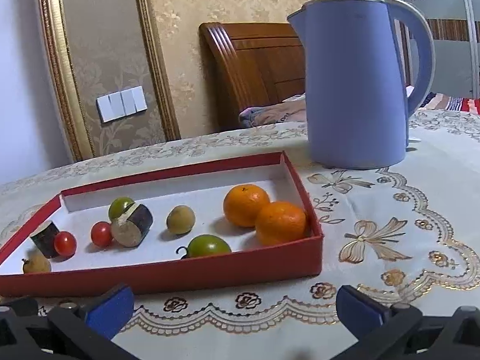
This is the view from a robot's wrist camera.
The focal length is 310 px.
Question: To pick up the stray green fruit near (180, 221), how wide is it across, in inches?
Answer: roughly 1.1 in

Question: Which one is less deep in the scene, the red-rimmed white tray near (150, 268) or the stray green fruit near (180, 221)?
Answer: the red-rimmed white tray

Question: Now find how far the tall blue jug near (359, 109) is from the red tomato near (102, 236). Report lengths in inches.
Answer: roughly 13.3 in

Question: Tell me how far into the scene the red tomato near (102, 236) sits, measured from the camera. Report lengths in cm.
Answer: roughly 29.9 cm

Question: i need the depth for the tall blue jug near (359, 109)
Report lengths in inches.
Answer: roughly 14.0 in

